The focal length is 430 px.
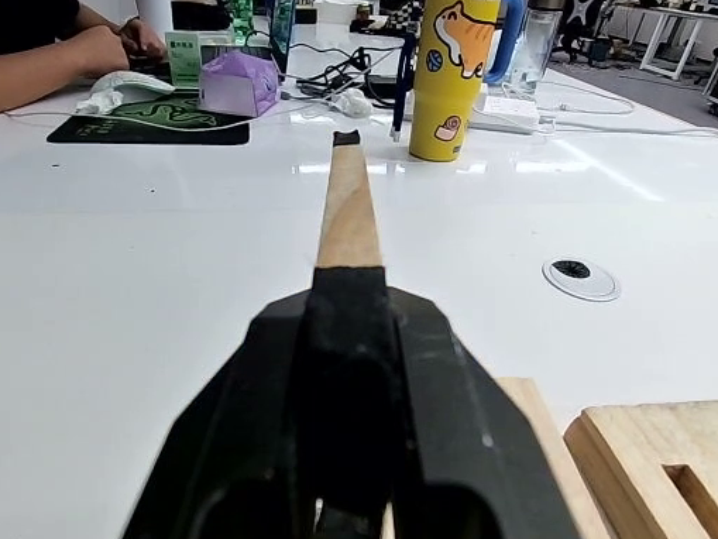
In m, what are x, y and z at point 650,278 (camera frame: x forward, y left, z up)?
(0.359, -0.239, -0.008)

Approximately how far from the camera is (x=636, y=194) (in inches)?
19.87

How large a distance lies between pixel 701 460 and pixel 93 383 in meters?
0.302

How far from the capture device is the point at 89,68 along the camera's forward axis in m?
0.657

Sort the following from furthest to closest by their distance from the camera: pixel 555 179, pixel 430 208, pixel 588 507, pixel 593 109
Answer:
pixel 593 109
pixel 555 179
pixel 430 208
pixel 588 507

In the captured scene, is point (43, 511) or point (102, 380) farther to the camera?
point (102, 380)

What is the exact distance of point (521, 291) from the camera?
33.0 centimetres

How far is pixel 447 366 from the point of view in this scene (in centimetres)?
6.7

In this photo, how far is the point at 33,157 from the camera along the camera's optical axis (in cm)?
47.0

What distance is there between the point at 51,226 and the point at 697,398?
481mm

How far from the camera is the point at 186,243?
34.9 centimetres

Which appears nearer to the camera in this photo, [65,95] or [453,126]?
[453,126]

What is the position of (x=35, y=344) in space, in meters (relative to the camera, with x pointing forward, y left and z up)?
(0.248, 0.191, -0.045)

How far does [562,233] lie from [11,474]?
0.433 meters

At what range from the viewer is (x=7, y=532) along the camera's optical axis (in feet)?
0.547

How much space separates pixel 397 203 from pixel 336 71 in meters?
0.559

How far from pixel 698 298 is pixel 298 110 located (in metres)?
0.580

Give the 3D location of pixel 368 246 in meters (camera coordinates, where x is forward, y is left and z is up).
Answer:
(0.094, -0.002, 0.005)

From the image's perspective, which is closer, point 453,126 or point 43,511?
point 43,511

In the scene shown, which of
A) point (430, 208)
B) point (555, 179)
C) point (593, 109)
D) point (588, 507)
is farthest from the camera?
point (593, 109)

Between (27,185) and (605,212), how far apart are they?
587mm

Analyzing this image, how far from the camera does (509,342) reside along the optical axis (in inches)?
11.10

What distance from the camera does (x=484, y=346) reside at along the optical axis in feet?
0.910
